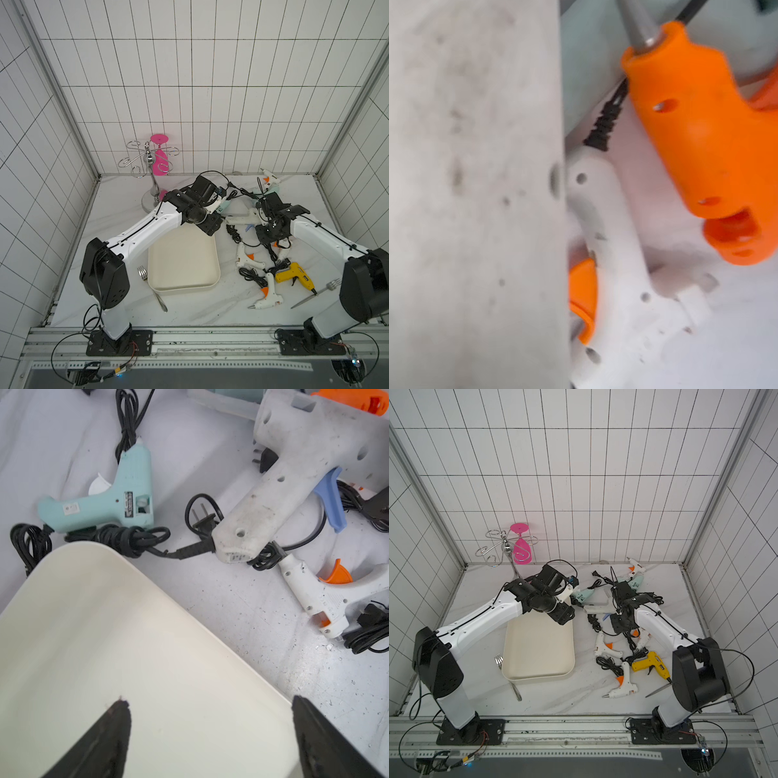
Need to know the nearer one: the orange gun @ (731, 128) or the spot at (701, 311).
a: the spot at (701, 311)
b: the orange gun @ (731, 128)
b
Verify: the spot at (720, 122) has smaller depth from the camera than the spot at (599, 264).
a: Yes
b: No
a
The spot at (773, 294) farther than the spot at (766, 68) by?
a: 2.7 inches
b: 4.3 inches
a
